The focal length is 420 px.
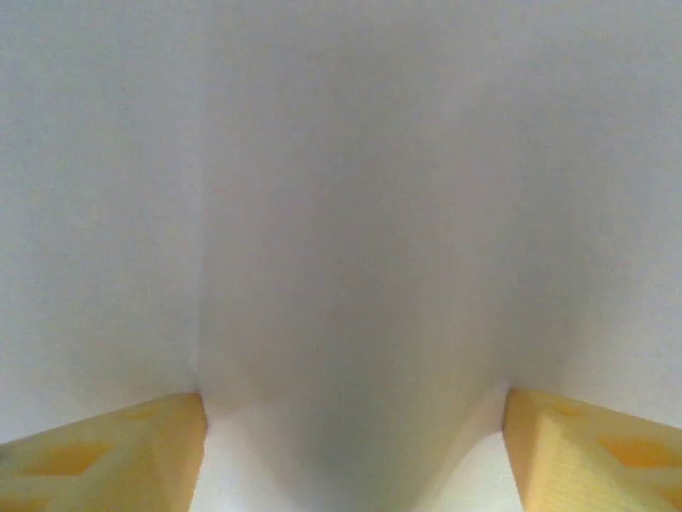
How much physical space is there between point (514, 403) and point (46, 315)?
9.7 cm

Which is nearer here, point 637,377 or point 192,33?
point 192,33

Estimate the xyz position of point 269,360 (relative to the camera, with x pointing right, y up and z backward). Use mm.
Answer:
(-16, -21, -87)

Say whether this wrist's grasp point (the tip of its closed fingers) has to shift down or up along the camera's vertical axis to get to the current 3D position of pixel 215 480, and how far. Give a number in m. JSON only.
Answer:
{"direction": "down", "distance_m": 0.019}

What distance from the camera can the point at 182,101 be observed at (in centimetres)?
6.8

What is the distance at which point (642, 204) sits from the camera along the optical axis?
7.4 centimetres

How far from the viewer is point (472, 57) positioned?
65mm

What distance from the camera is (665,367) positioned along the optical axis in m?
0.087

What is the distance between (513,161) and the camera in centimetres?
7.1

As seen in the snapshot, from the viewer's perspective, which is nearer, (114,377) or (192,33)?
(192,33)

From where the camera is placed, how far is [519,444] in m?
0.085

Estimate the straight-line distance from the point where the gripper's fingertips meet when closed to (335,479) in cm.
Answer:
2.0

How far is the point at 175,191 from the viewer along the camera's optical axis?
2.89 inches

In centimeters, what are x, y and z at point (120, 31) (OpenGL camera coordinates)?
(-3.5, 3.5, -6.4)

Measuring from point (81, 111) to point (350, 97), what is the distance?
0.145 ft

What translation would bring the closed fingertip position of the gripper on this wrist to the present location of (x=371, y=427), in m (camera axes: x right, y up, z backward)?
(0.004, -0.003, -0.001)

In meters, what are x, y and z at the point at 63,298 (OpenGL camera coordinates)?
(-0.056, -0.008, -0.082)

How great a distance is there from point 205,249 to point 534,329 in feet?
0.217

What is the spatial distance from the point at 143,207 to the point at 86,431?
0.132ft

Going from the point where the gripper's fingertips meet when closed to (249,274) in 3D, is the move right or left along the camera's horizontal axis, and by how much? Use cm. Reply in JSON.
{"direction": "left", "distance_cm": 2.0}

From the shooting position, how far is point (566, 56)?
0.212 feet

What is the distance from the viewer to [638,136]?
69mm

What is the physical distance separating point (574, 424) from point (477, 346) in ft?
0.071
